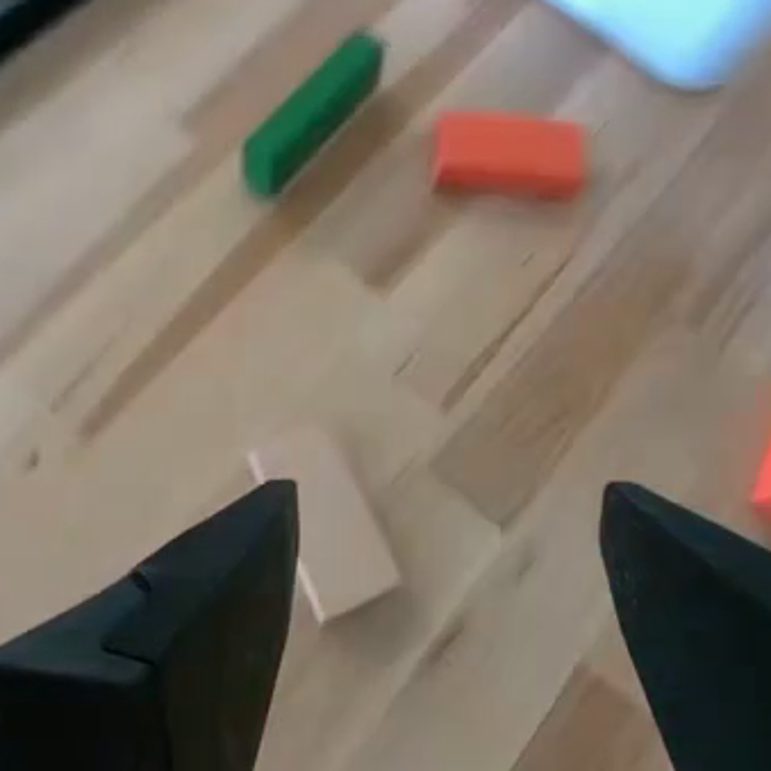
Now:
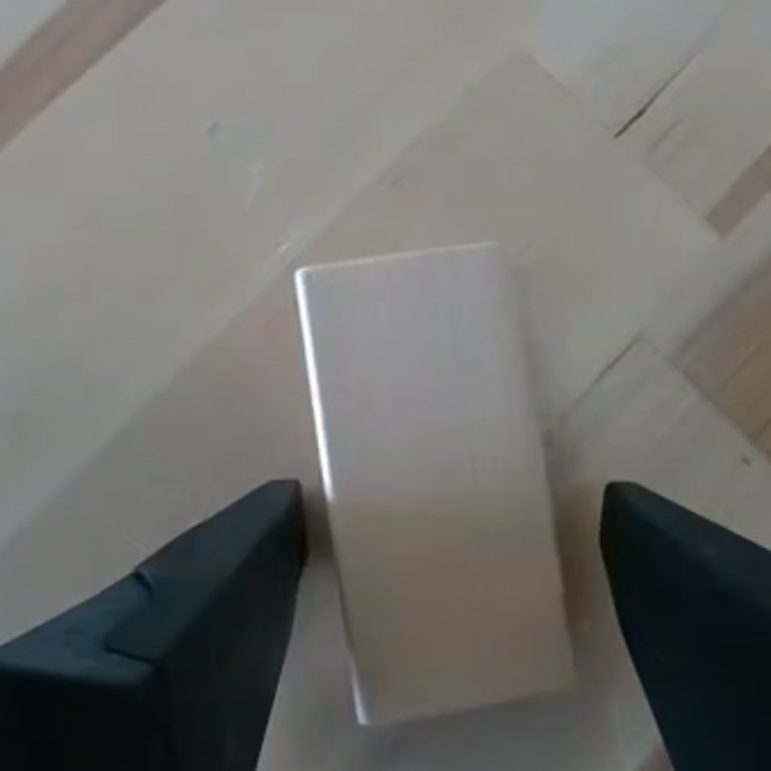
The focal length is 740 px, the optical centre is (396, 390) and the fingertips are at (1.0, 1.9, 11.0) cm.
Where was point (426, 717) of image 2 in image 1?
[345, 614]
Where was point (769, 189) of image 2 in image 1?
[464, 392]
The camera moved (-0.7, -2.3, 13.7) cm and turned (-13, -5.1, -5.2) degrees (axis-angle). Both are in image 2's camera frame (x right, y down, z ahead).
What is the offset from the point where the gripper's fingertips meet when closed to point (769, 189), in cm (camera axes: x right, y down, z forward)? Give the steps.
Same point in image 1: (464, 392)
Lens distortion: small
Without the rotation = (464, 392) rotated by (13, 5.1, 5.2) degrees = (541, 230)
Disparity in x = 541 - 769 = -228 px
Pixels from centre = 541 - 396 = 145 px
Depth = (focal length * move right - pixels from centre * move ahead) / disparity = (740 * (-0.7) - 145 * 13.7) / (-228) = (-518 - 1986.5) / (-228) = -2504.5 / (-228) = 11.0 cm
Right of the camera = (x - centre x) * depth / focal length = (769 - 396) * 11.0 / 740 = 5.5 cm
Down from the camera = (y - centre y) * depth / focal length = (189 - 390) * 11.0 / 740 = -3.0 cm
From the fingertips = (right, down, depth) - fingertips = (5.5, -3.0, 11.0) - (1.0, 1.9, 11.0) = (4.5, -4.9, 0.0) cm
Between the fingers? no
